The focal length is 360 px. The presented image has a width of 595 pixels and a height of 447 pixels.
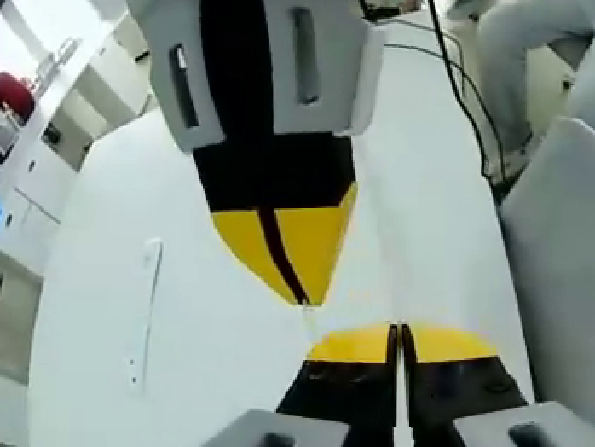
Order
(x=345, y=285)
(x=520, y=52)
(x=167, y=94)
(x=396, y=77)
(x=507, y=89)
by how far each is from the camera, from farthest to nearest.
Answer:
1. (x=507, y=89)
2. (x=520, y=52)
3. (x=396, y=77)
4. (x=345, y=285)
5. (x=167, y=94)

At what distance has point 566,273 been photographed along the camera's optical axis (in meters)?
0.272

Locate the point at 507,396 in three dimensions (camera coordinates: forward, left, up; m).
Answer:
(0.062, -0.041, -0.040)

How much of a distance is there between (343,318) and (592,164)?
1.050 ft

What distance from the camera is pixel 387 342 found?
0.318 ft

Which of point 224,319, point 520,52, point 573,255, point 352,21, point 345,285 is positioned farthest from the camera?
point 520,52

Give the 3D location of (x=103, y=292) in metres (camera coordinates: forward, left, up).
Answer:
(0.708, 0.437, -0.168)

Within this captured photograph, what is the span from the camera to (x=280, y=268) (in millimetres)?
127

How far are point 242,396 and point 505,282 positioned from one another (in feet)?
1.181

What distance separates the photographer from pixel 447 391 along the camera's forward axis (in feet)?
0.229

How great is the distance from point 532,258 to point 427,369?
324 mm

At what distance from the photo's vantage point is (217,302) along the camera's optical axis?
0.537 meters

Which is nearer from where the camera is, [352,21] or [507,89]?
[352,21]

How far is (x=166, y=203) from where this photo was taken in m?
0.721

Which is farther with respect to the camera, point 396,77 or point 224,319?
point 396,77

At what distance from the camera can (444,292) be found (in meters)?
0.378

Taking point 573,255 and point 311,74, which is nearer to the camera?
point 311,74

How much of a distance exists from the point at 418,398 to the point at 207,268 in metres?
0.538

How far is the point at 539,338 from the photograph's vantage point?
307mm

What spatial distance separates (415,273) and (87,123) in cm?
337.5

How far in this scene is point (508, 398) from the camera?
6.1 cm

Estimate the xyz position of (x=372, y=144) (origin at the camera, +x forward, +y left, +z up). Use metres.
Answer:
(0.525, -0.112, 0.119)

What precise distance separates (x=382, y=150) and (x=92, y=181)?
90.8cm
